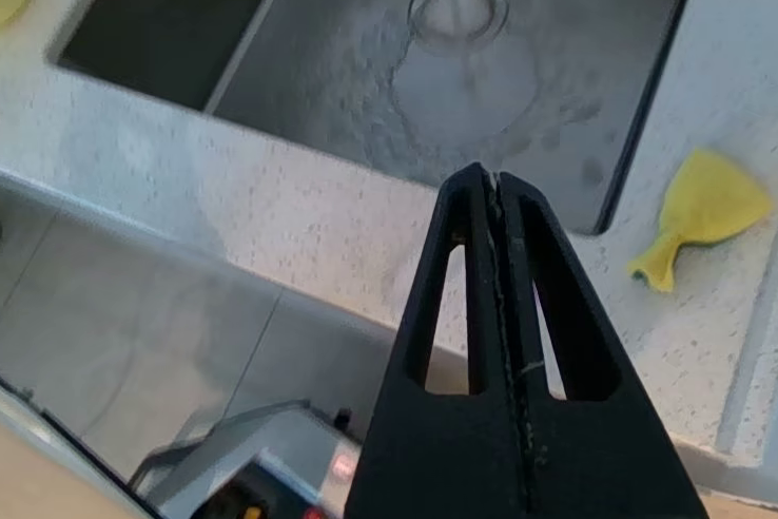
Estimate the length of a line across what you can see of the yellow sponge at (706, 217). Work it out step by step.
True size ≈ 10.4 cm
Endpoints: (659, 291), (740, 165)
Apparent size = √((740 - 659)² + (291 - 165)²) = 150 px
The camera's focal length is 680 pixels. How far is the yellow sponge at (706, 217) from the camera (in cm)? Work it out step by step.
Distance = focal length · true size / apparent size = 680 · 10.4 / 150 = 47.1 cm
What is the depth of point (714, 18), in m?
0.50
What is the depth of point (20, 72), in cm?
59.1
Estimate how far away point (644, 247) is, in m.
0.46
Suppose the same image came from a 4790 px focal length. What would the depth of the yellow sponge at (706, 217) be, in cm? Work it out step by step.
Distance = focal length · true size / apparent size = 4790 · 10.4 / 150 = 332.1 cm
